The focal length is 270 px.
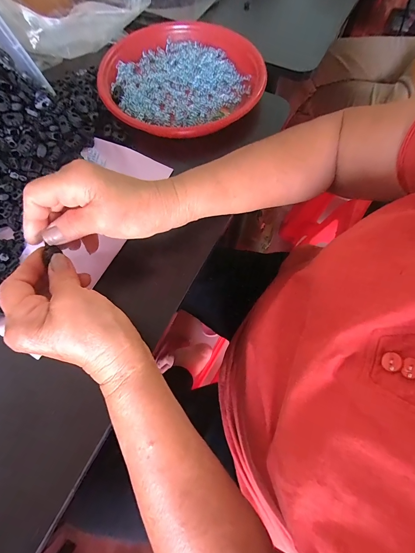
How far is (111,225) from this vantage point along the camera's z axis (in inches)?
8.32

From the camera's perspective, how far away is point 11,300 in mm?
193

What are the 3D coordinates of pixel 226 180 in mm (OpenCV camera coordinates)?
(18, -93, 252)

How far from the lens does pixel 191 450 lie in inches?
8.78

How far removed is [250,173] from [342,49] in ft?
2.208

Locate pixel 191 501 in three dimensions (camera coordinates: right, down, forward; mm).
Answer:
(-12, 163, 202)

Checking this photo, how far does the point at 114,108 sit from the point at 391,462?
1.462 ft

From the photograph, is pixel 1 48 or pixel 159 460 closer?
pixel 159 460

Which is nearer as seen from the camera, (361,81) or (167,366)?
(361,81)

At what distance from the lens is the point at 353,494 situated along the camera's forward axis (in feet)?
0.536

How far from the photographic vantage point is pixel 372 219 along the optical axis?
0.241 meters

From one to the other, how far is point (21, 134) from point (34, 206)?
0.597 feet

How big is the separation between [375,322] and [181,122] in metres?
0.336

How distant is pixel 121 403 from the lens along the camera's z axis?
204 millimetres

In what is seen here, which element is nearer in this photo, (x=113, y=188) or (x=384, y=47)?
(x=113, y=188)

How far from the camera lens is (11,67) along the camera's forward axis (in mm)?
308

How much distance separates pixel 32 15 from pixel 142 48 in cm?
15.7

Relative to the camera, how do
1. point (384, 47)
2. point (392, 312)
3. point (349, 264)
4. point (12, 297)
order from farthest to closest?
point (384, 47), point (349, 264), point (12, 297), point (392, 312)

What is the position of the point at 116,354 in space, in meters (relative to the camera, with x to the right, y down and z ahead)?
(-0.069, 0.058, 0.202)

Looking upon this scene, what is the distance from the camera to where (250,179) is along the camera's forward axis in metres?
0.256

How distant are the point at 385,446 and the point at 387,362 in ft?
0.166

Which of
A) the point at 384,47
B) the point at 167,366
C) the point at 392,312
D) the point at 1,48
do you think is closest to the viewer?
the point at 392,312

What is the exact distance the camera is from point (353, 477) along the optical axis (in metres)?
0.166
